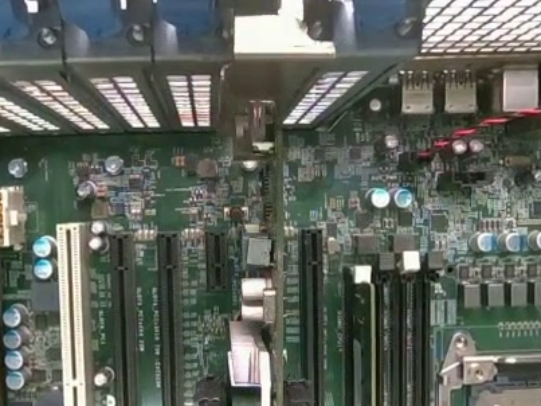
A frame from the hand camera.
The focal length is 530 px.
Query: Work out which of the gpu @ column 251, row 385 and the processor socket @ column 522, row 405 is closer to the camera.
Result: The gpu
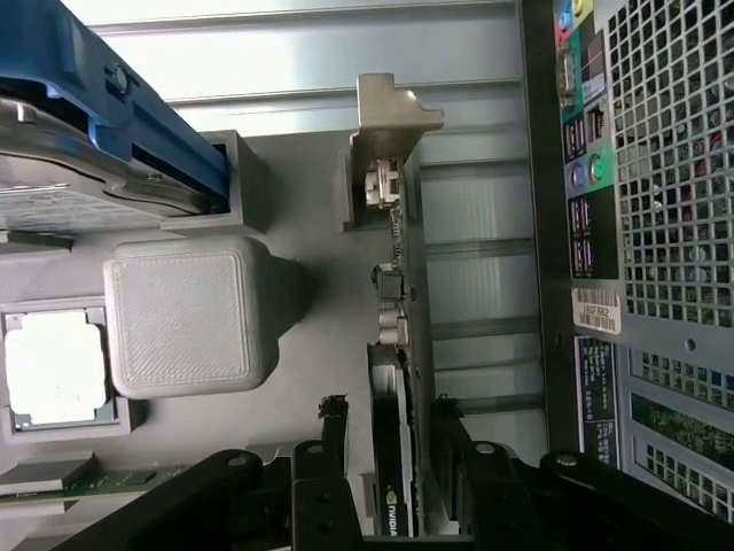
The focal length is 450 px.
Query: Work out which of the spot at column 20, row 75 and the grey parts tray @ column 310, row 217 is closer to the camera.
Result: The spot at column 20, row 75
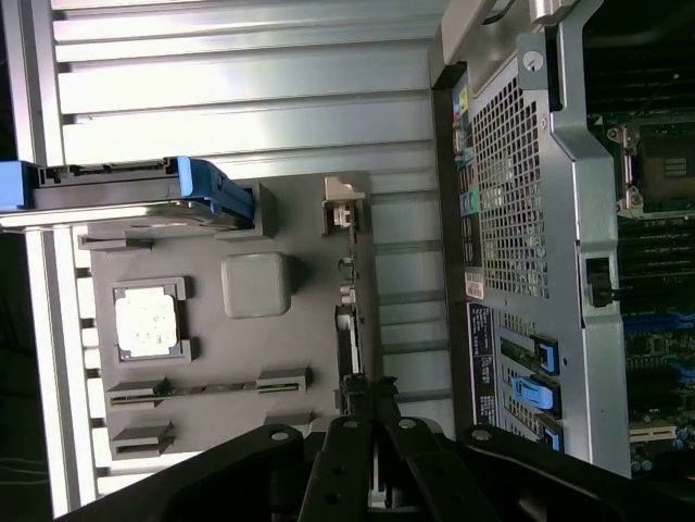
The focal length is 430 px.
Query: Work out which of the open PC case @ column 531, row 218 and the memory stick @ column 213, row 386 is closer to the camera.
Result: The open PC case
